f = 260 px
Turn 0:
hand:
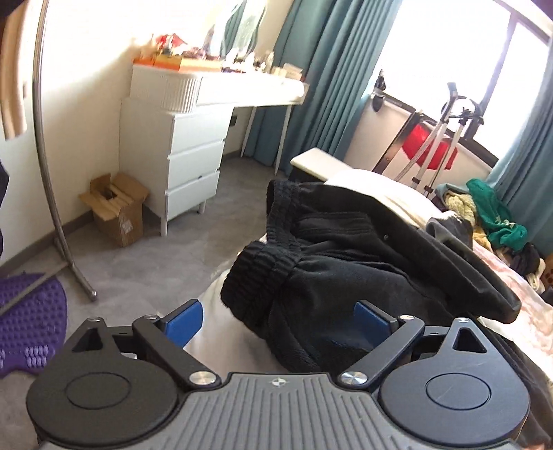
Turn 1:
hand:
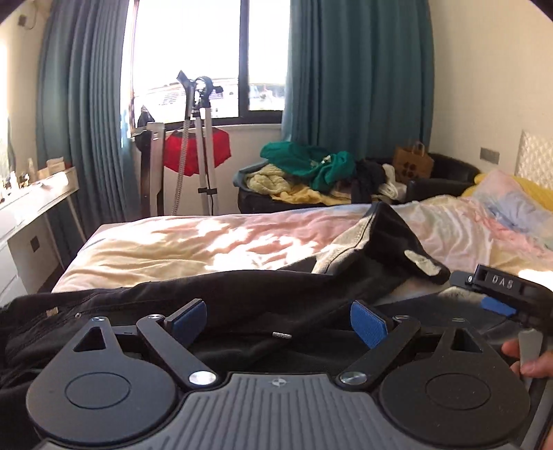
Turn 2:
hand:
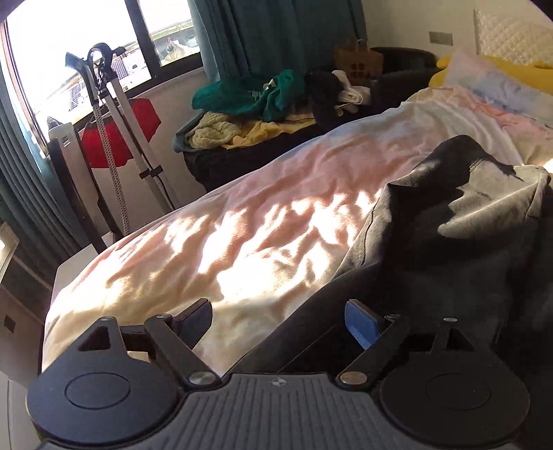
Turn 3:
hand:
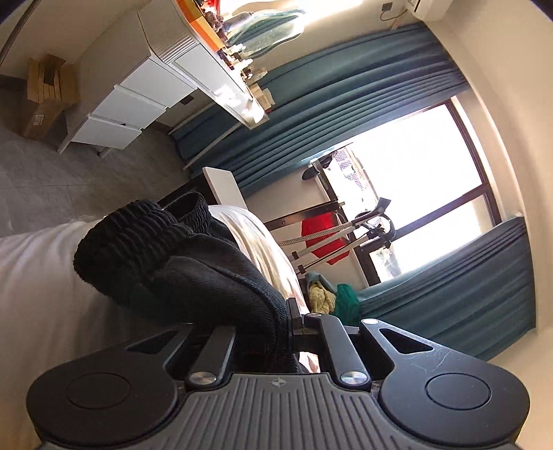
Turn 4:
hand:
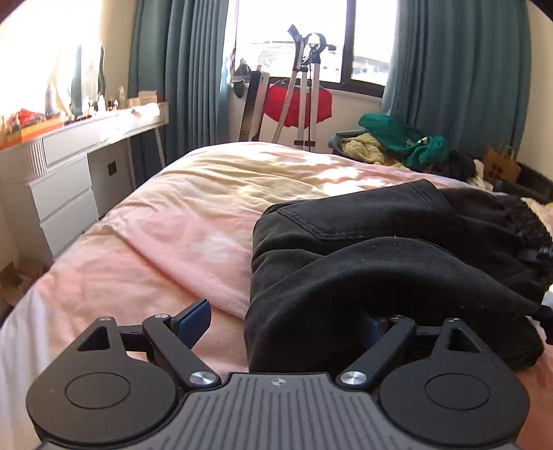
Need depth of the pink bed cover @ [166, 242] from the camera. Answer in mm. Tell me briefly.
I'd say 309 millimeters.
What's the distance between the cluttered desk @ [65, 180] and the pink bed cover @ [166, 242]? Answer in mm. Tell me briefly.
Looks like 956 millimeters.
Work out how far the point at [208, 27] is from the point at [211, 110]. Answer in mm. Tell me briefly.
Roughly 630 millimeters in a straight line.
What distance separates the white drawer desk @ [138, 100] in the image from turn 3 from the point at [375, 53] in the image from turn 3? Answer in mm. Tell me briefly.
My estimate is 1876 millimeters.
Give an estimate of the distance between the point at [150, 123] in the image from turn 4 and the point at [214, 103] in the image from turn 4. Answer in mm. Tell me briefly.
Estimated: 447 millimeters.
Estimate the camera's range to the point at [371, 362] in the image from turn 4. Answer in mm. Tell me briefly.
It's roughly 69 millimeters from the lens.
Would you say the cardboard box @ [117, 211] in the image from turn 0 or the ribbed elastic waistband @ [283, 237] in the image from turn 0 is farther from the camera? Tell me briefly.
I'd go with the cardboard box.
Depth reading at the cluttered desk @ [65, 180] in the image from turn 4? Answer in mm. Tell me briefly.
Looks like 803 millimeters.
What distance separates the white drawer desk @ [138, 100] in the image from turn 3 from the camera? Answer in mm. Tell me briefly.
879 millimeters.
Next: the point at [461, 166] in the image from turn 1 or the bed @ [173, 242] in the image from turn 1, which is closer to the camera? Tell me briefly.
The bed @ [173, 242] in the image from turn 1 sits closer.
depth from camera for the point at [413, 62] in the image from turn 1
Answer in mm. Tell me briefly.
Looks like 1536 millimeters.
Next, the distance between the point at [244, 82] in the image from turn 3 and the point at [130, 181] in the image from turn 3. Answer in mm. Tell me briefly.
About 935 millimeters, straight-line.
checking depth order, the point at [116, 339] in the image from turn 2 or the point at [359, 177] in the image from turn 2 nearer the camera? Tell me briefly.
I'd say the point at [116, 339] in the image from turn 2.
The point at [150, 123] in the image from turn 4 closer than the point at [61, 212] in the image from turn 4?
No.
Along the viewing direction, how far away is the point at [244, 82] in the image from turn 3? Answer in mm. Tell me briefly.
1436 millimeters from the camera.
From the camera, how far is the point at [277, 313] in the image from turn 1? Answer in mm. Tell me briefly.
Approximately 323 millimeters.
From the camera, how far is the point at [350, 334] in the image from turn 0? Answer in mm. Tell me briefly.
That's 241 millimeters.
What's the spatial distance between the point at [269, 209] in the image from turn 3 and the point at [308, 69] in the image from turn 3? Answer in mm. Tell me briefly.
roughly 1228 millimeters
